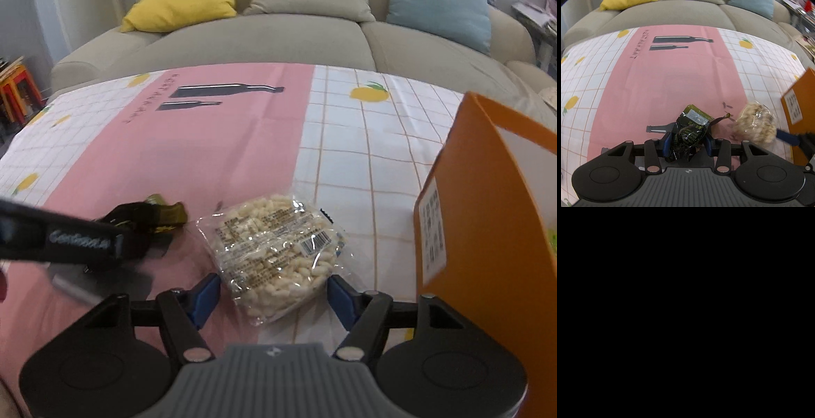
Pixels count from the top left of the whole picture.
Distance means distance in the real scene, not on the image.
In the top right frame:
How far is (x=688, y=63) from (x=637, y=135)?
176mm

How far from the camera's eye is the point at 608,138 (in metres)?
0.154

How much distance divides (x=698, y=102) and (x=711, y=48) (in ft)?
0.560

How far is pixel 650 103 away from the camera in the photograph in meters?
0.192

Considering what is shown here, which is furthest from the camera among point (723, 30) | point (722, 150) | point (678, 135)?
point (723, 30)

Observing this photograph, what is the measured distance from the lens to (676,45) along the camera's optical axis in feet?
0.910

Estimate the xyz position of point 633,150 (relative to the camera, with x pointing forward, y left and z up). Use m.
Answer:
(0.084, 0.045, -0.036)

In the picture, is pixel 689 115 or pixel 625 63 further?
pixel 625 63

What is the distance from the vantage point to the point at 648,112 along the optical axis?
184 mm

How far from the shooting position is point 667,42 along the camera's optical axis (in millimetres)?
284

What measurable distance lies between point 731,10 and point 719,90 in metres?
0.689

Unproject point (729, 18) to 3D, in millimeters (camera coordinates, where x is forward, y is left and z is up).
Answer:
(482, -224, 480)

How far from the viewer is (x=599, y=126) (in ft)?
0.529

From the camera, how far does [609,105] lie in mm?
182

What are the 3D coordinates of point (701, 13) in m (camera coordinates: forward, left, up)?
(0.427, -0.059, 0.431)

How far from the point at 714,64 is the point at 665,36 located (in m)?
0.175

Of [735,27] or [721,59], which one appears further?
[735,27]

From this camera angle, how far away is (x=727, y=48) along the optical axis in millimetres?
289

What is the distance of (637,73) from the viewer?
0.222 metres

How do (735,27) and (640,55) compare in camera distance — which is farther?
(735,27)

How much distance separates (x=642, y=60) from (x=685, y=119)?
183mm

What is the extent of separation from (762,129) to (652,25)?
455mm

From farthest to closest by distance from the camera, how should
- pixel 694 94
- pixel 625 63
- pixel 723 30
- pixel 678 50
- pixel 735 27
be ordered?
pixel 735 27 > pixel 723 30 > pixel 678 50 > pixel 625 63 > pixel 694 94
